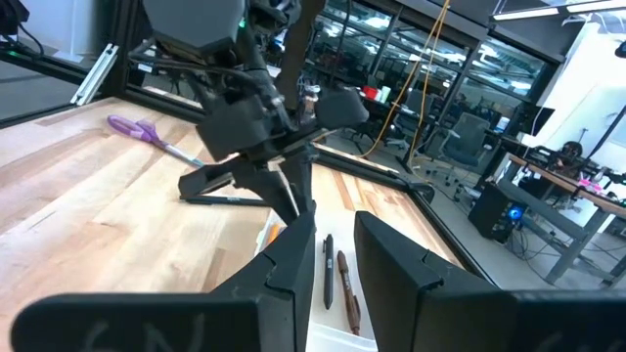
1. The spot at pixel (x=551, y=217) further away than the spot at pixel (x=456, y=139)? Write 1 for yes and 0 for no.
0
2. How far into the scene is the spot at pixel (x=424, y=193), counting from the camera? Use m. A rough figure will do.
roughly 0.8 metres
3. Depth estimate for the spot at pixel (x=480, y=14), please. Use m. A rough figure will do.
roughly 4.3 metres
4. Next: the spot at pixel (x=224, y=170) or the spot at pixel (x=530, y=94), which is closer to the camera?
the spot at pixel (x=224, y=170)
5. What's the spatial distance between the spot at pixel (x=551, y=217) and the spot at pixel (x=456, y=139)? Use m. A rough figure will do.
roughly 1.6 metres
